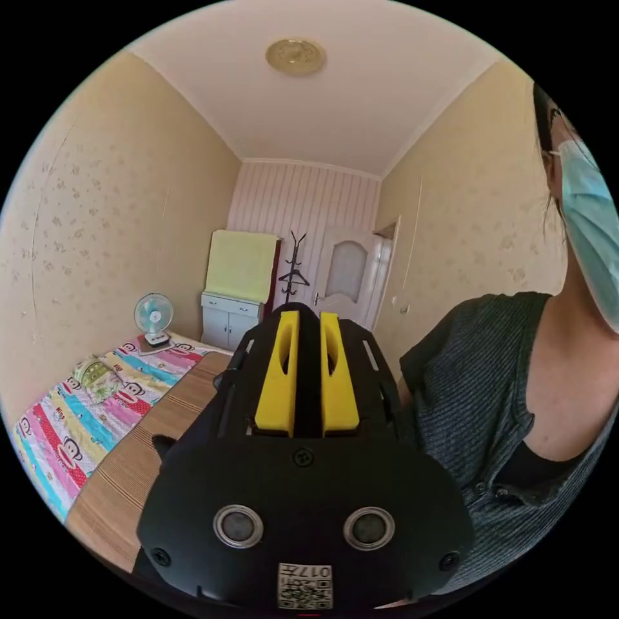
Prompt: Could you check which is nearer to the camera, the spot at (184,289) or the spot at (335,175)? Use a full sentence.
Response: In the comparison between the spot at (184,289) and the spot at (335,175), the closer to the camera is the spot at (184,289).

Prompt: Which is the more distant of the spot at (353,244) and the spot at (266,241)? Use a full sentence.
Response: Between the spot at (353,244) and the spot at (266,241), the object deeper in the scene is the spot at (353,244).

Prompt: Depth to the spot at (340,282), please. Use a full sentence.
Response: From the lens, the spot at (340,282) is about 2.58m away.

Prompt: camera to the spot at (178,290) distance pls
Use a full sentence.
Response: Measured from the camera, the spot at (178,290) is 1.72m away.

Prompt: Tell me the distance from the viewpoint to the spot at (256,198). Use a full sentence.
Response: The spot at (256,198) appears at a camera distance of 2.25m.

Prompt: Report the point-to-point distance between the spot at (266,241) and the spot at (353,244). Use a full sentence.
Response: distance from the spot at (266,241) to the spot at (353,244) is roughly 1.22m

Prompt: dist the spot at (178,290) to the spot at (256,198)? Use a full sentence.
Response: A string stretched from the spot at (178,290) to the spot at (256,198) would measure 1.66m.

